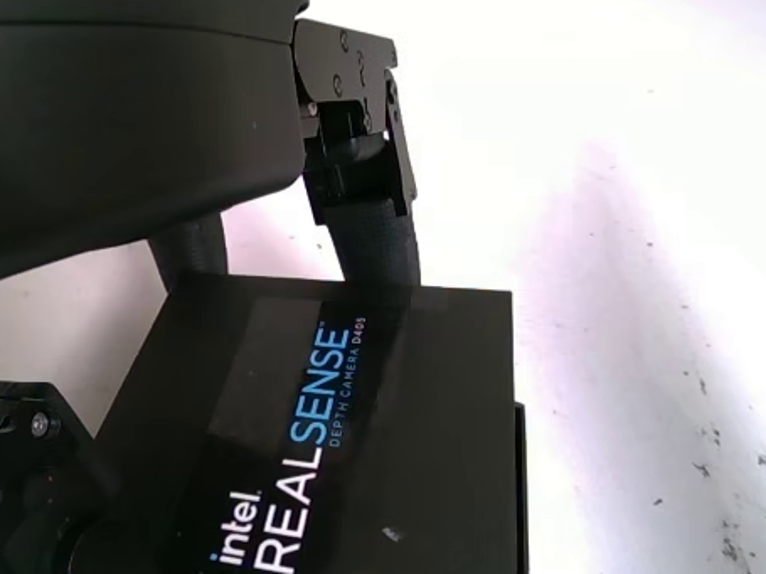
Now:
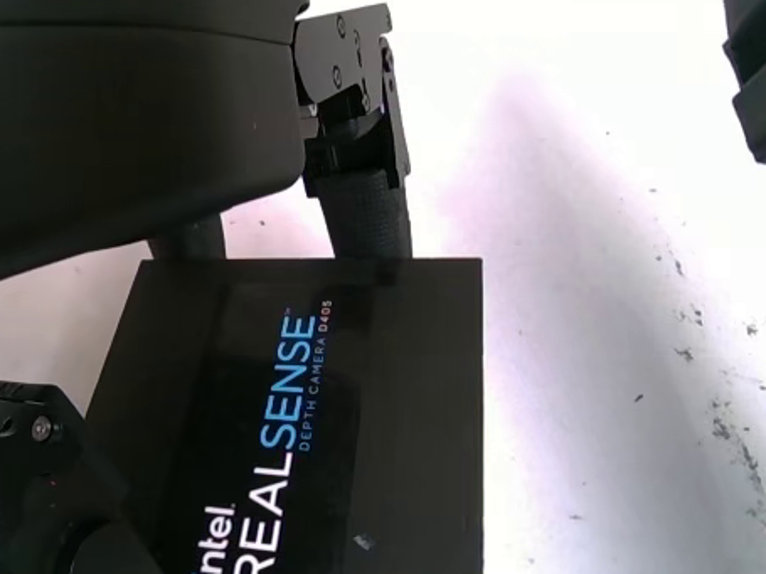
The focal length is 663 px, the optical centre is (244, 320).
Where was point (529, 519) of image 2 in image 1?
out of view
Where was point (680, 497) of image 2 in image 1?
out of view
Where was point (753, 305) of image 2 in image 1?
[765, 438]
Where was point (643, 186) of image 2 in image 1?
[678, 303]
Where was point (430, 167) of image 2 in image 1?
[487, 234]
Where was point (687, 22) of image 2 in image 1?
[727, 167]
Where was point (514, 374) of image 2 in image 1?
[545, 451]
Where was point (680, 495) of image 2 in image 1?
out of view
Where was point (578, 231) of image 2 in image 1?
[616, 329]
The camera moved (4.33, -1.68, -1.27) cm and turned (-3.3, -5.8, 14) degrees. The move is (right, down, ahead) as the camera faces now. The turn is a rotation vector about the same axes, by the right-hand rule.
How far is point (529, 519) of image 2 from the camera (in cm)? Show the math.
Match in image 1: out of view, so can't triangulate
Depth ≈ 22.4 cm
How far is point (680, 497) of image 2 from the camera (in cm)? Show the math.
Match in image 1: out of view, so can't triangulate
Depth ≈ 22.7 cm
